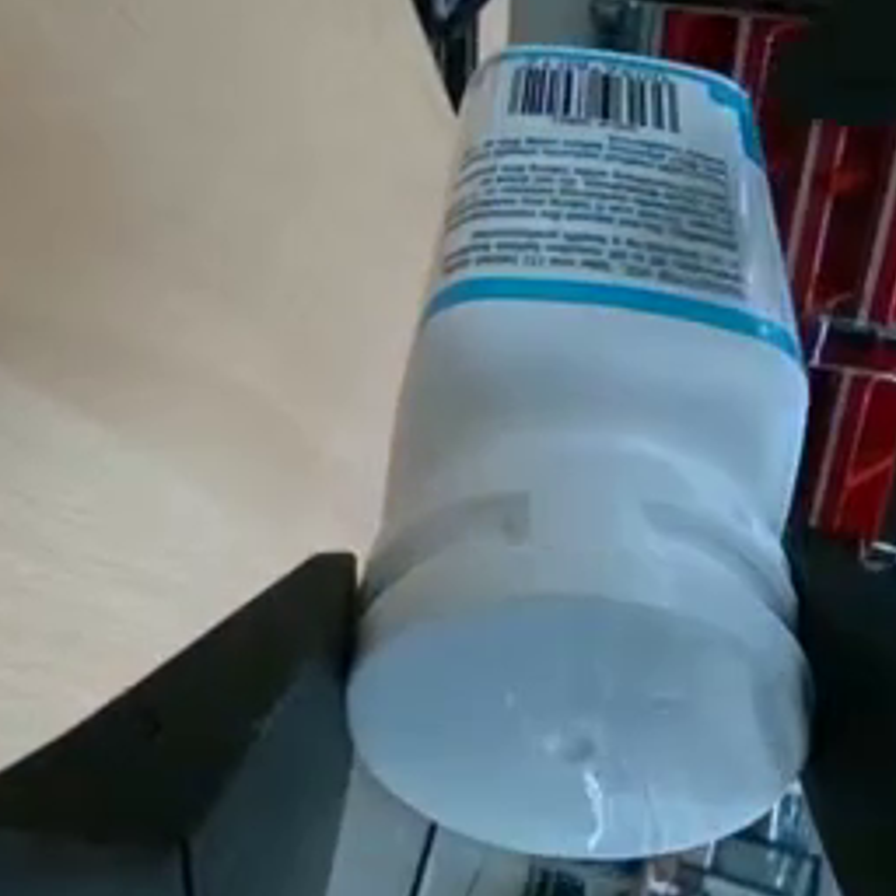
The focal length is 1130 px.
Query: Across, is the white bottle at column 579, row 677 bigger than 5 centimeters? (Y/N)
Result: N
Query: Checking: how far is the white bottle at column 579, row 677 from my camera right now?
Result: 8.8 centimeters
